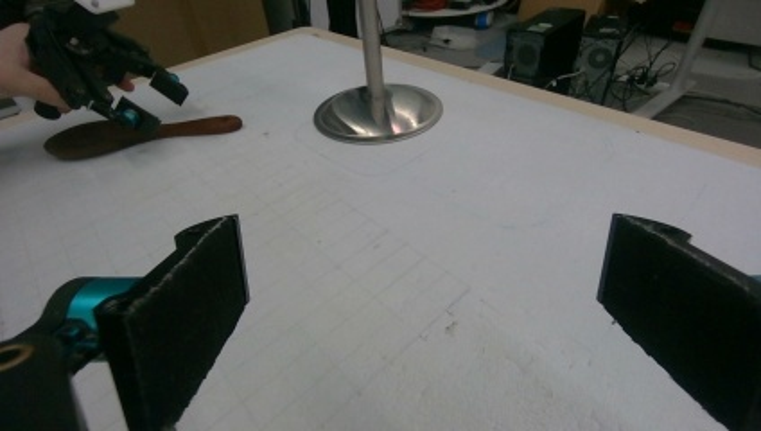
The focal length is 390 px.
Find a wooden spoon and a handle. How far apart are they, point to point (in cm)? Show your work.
Wooden spoon: pixel (94, 139), depth ≈ 43.1 cm
Handle: pixel (219, 124), depth ≈ 43.7 cm
Offset in the image plane ≈ 13.9 cm
Depth offset = 43.7 - 43.1 = 0.6 cm
Straight-line distance = √(offset in the image plane² + depth offset²) = √(13.9² + 0.6²) = 13.9 cm
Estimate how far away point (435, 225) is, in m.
0.295
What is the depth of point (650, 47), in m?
2.136
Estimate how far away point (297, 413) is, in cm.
19.6
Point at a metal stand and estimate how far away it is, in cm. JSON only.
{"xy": [379, 112], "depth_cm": 43.0}
